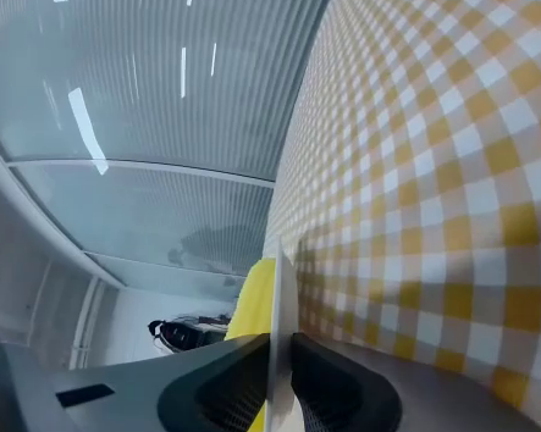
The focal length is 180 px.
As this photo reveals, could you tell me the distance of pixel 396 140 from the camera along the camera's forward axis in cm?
8.1

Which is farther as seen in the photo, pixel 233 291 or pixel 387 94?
pixel 233 291

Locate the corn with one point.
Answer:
(254, 293)

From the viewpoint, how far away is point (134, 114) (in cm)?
53.6

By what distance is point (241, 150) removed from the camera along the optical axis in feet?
2.177

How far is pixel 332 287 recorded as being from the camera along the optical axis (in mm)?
115

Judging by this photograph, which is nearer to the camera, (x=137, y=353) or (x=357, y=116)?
(x=357, y=116)

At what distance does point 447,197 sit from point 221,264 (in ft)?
4.837

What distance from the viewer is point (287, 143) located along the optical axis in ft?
1.424

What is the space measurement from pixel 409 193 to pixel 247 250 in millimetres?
1196

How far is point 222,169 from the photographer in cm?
73.0

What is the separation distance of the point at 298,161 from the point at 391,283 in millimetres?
247

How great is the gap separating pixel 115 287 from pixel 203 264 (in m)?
2.022

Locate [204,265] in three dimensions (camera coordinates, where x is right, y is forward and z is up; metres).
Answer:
(-0.544, 1.432, -0.394)

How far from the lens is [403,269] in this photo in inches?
2.46

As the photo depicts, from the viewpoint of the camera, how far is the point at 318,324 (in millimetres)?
121

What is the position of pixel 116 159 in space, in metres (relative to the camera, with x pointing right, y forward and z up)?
(-0.656, 0.669, 0.262)

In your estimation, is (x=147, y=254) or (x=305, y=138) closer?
(x=305, y=138)
